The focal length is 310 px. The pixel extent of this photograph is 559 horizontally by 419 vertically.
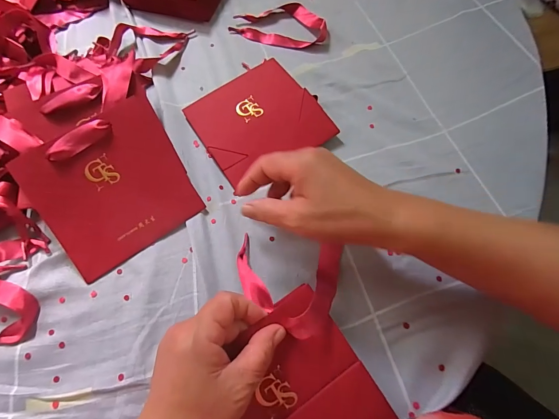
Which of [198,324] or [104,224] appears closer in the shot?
[198,324]

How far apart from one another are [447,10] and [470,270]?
17.23 inches

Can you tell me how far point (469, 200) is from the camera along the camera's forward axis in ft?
1.16

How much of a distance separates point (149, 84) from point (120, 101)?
0.10m

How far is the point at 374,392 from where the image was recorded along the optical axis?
26.5 cm

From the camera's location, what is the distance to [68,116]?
0.30m

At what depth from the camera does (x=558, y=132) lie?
140.9cm

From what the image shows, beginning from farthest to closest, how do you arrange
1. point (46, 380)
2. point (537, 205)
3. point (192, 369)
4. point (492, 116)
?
1. point (492, 116)
2. point (537, 205)
3. point (46, 380)
4. point (192, 369)

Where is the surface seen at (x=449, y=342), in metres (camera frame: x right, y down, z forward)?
(0.145, 0.114, 0.295)

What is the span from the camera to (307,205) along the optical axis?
0.786 feet

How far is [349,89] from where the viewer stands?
40.3 centimetres

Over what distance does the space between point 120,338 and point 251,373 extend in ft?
0.46

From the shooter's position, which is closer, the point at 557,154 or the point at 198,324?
the point at 198,324

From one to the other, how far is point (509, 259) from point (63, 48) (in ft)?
1.93

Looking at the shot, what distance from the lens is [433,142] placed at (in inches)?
14.85

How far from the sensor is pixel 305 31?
1.436ft

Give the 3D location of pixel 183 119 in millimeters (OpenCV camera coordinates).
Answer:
(-122, -114, 373)

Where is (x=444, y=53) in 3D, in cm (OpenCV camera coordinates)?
(22.7, -22.0, 44.4)

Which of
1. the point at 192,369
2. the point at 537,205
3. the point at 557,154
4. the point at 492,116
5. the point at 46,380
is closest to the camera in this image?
the point at 192,369

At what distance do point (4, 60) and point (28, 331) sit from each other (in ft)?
1.09

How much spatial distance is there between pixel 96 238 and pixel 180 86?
225 millimetres

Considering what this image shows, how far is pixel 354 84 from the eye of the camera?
0.41m

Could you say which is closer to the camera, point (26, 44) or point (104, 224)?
point (104, 224)
